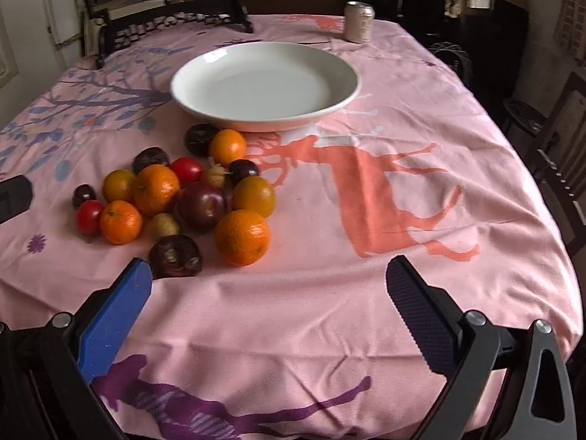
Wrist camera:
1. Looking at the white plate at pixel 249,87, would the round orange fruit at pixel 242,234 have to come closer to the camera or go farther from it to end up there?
farther
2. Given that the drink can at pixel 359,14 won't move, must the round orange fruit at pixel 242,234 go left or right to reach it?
right
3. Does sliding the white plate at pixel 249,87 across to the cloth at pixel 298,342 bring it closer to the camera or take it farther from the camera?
closer
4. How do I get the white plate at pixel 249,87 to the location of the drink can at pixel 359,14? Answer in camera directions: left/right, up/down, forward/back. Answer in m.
right by 0.219; up by 0.218; forward by 0.118
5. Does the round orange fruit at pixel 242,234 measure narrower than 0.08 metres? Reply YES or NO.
YES
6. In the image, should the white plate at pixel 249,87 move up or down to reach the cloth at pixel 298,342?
down
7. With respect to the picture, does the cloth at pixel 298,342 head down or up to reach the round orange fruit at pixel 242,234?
up
